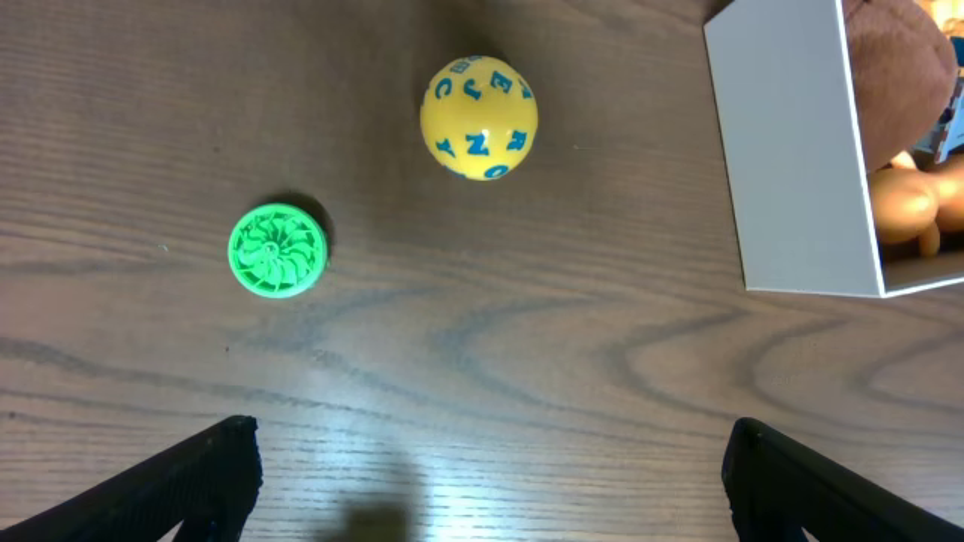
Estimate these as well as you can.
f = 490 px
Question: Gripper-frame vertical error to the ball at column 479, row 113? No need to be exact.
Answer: up: 4 centimeters

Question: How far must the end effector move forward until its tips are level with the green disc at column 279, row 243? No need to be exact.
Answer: 17 centimeters

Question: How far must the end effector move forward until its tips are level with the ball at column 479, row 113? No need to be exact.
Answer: 18 centimeters

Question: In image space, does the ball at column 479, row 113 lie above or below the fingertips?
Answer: above

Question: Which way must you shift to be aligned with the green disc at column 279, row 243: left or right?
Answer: left

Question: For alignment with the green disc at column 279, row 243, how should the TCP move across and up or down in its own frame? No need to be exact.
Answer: left: 11 centimeters, down: 3 centimeters

